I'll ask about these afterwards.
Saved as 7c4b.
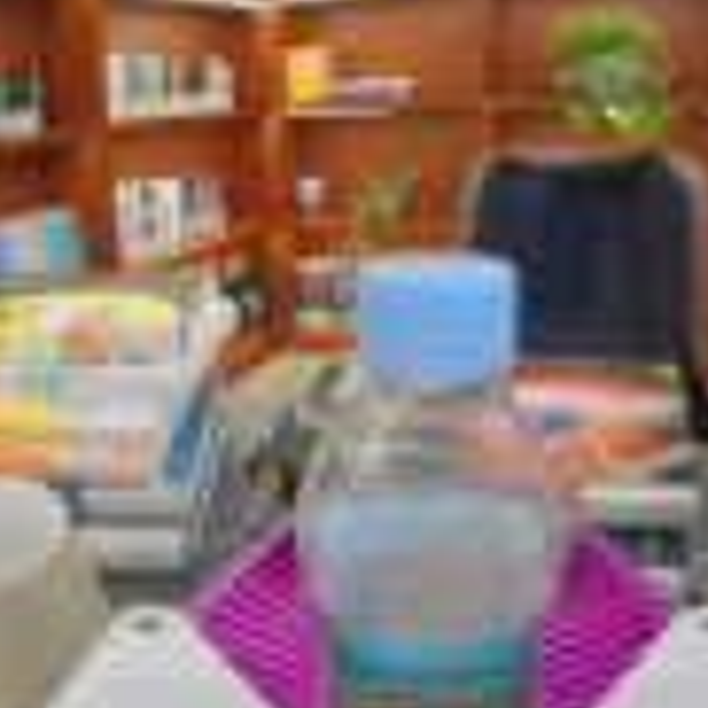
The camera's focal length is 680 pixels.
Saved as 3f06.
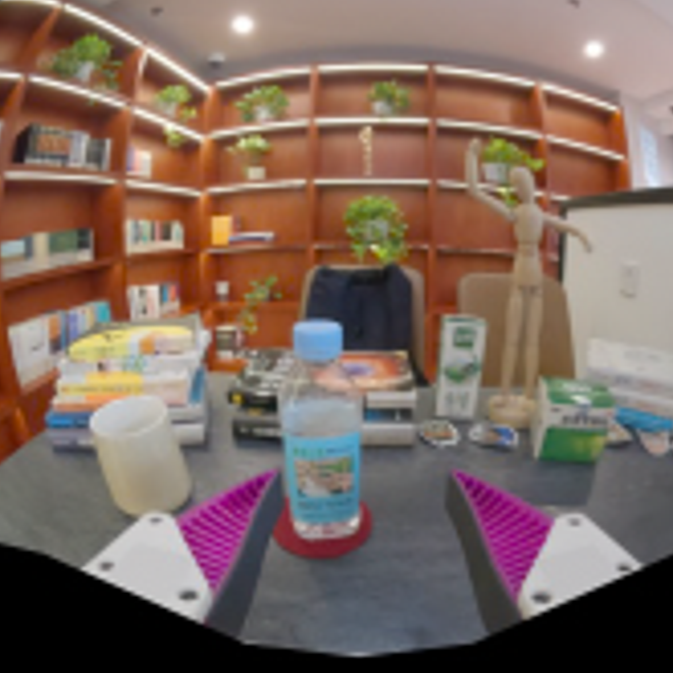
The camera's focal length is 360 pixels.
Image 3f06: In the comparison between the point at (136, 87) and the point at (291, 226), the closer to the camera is the point at (136, 87).
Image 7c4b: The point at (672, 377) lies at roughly 0.40m from the camera.
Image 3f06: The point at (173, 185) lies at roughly 1.91m from the camera.
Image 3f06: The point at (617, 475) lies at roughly 0.28m from the camera.
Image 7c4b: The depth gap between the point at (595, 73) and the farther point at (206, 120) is 0.29m.
